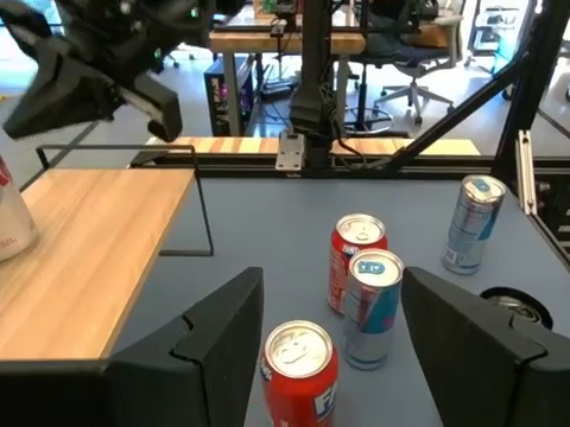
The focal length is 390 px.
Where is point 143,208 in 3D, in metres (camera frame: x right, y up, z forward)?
(-0.160, 0.006, 0.439)

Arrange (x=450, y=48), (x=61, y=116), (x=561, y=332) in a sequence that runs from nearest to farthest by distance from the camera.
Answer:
(x=61, y=116) → (x=561, y=332) → (x=450, y=48)

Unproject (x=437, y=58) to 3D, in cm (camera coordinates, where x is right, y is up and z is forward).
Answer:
(93.0, 94.3, 230.5)

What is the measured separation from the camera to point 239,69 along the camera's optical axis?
2158 millimetres

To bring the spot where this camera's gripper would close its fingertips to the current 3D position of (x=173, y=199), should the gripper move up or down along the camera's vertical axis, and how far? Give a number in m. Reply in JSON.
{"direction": "up", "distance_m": 0.036}

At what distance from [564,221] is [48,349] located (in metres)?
0.91

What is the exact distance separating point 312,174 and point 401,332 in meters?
0.39

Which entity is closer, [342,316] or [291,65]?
[342,316]

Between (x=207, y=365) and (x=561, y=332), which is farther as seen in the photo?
(x=561, y=332)

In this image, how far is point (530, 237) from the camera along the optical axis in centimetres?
60.8

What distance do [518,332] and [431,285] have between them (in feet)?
0.08

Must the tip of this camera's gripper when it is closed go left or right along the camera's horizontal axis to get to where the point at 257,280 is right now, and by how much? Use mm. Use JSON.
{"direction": "left", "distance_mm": 20}

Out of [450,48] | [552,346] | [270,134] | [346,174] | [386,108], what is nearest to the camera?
[552,346]

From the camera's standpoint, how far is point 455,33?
87.04 inches

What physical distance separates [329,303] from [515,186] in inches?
18.15

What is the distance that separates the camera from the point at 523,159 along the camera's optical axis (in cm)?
67.6

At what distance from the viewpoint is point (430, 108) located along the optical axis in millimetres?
3120

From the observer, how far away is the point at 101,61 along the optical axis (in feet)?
1.03

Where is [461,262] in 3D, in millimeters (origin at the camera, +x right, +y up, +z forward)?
(252, -71, 539)

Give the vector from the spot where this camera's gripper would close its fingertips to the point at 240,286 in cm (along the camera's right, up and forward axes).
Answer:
(-2.4, 0.3, -1.7)

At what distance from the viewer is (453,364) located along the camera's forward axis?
7.6cm

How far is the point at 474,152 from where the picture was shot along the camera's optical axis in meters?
0.83

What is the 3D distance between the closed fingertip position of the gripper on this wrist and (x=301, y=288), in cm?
43.4

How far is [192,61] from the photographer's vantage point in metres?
4.20

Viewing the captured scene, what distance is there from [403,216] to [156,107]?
474 millimetres

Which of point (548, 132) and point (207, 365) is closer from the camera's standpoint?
point (207, 365)

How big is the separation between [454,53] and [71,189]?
2.43 m
